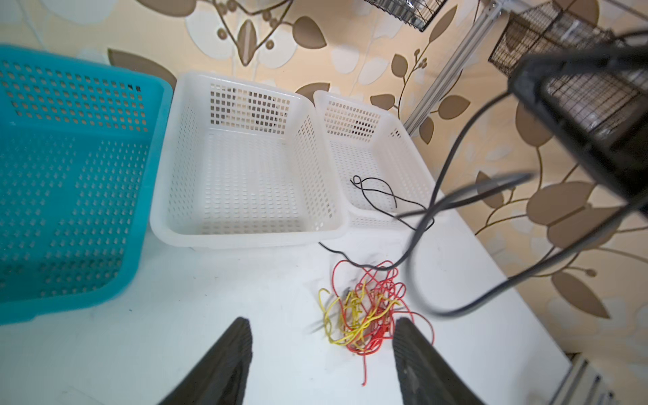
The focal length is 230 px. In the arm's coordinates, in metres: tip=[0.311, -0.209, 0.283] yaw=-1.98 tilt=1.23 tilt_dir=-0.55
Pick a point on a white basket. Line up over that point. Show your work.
White basket: at (248, 189)
Going straight down, the gripper lands at: (241, 392)
Offset right in the picture ≈ -0.054 m (measured parallel to the ground, though from here the point appears right of the landing spot)
Offset up in the picture ≈ 0.290 m
Picture right, in the arm's axes = (cos(yaw), sin(yaw)) = (cos(-1.98), sin(-1.98)) = (-0.398, -0.917)
Picture up, in the arm's axes = (-sin(yaw), cos(yaw)) = (0.917, -0.398)
Move = offset right * picture right + offset up * picture up = -0.054 * (-0.398, -0.917) + 0.290 * (0.917, -0.398) = (0.287, -0.066) m
New position = tip + move = (0.311, -0.209) + (0.287, -0.066) = (0.598, -0.275) m
Length of the move = sqrt(0.287^2 + (-0.066)^2) = 0.294 m
Lined up before moving (within 0.02 m)? 0.294 >= 0.02, so no
